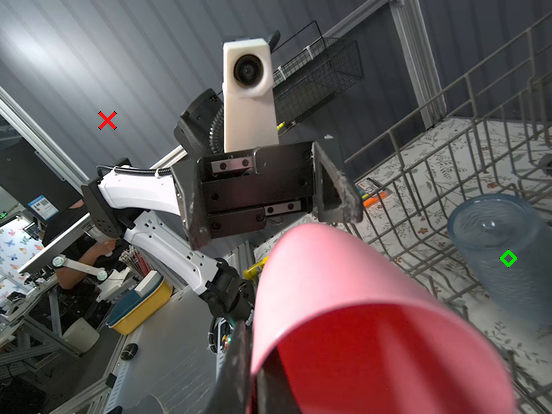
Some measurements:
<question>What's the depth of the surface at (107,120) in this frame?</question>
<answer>about 24.0in</answer>
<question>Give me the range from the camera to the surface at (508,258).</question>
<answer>about 9.2in</answer>
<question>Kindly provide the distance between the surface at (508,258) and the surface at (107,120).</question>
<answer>about 32.6in</answer>
